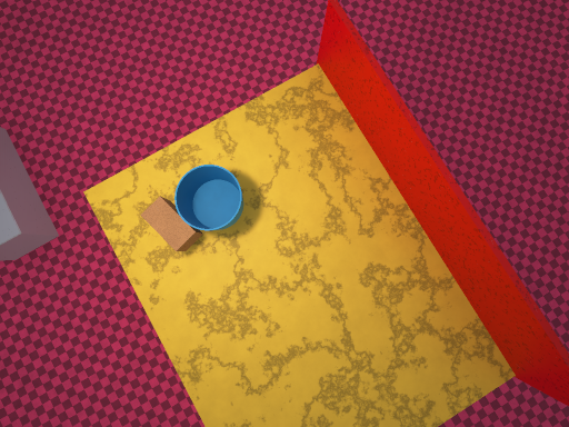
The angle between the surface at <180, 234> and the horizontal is 0°.
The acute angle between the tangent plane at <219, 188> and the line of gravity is 90°.
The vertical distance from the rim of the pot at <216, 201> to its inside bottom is 13.7 cm.
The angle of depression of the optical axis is 83°.
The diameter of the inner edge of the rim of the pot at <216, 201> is 19.1 cm.
